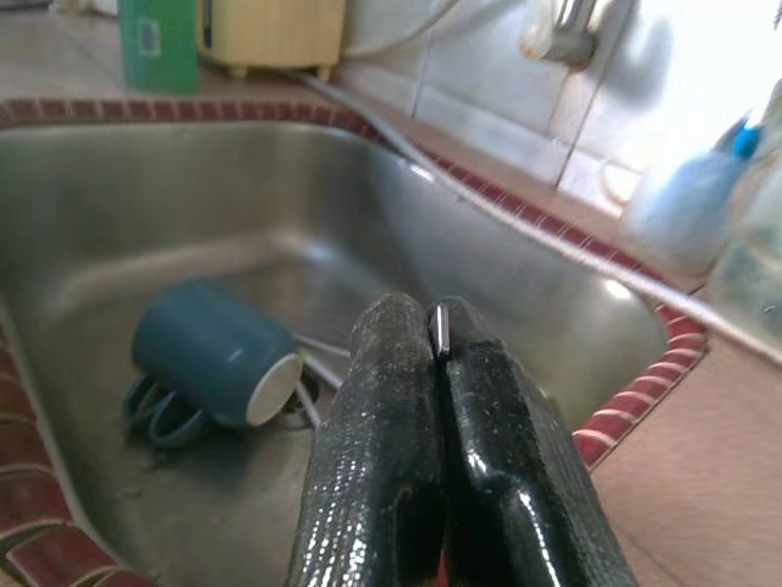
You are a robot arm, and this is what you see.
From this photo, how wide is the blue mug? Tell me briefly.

Somewhere near 11 cm.

